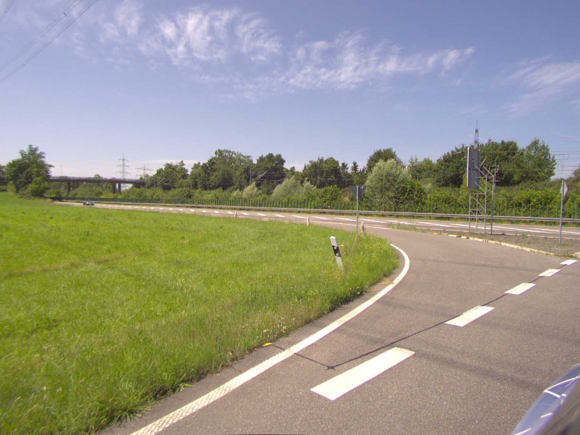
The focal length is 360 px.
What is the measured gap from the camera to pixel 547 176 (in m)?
63.3

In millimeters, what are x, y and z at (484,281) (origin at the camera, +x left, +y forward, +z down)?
(-4372, 8444, 1396)

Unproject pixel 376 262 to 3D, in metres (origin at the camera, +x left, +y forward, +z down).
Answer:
(-2.17, 9.25, 1.09)

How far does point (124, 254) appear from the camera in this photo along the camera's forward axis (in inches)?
481

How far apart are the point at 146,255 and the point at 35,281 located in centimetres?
485

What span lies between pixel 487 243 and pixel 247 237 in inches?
483

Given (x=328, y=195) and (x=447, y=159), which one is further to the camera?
(x=447, y=159)

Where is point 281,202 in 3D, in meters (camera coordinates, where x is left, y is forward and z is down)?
(1.44, 58.38, -2.30)

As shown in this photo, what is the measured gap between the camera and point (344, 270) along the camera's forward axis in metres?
8.06

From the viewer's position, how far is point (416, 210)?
144 ft

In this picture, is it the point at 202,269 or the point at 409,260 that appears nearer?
the point at 202,269

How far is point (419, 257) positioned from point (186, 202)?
70327 millimetres

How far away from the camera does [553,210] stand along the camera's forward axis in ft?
123

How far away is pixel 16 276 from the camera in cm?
877

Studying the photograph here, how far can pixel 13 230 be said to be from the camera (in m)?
20.1

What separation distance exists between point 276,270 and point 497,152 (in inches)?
2764

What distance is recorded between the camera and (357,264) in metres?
8.54

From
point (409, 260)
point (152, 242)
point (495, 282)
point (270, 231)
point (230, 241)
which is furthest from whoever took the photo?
point (270, 231)

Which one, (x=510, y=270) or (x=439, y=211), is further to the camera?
(x=439, y=211)

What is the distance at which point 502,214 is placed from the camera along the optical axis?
39.9m

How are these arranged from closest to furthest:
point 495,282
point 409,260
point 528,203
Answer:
point 495,282
point 409,260
point 528,203

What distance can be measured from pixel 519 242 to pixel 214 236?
14926mm

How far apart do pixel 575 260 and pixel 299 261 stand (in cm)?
898
